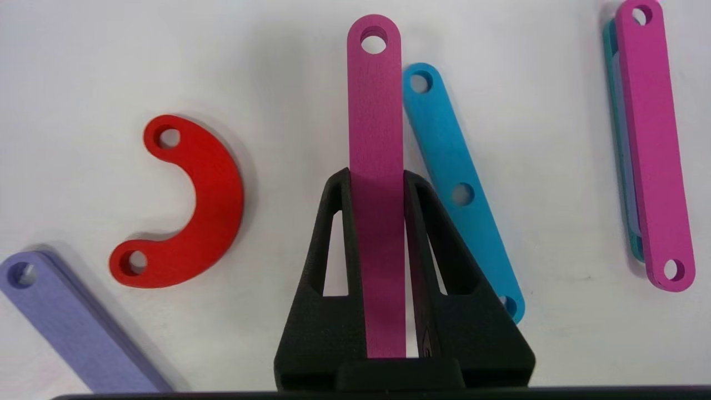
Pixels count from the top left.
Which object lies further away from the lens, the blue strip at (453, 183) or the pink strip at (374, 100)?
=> the blue strip
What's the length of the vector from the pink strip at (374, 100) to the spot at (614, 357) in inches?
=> roughly 6.1 in
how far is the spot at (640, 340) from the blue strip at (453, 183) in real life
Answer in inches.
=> roughly 4.4 in
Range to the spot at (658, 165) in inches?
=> roughly 6.0 in
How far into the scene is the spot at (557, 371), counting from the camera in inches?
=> roughly 6.1 in
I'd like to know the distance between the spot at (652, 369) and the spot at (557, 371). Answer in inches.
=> roughly 1.8 in
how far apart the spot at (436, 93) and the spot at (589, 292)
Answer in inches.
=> roughly 4.4 in
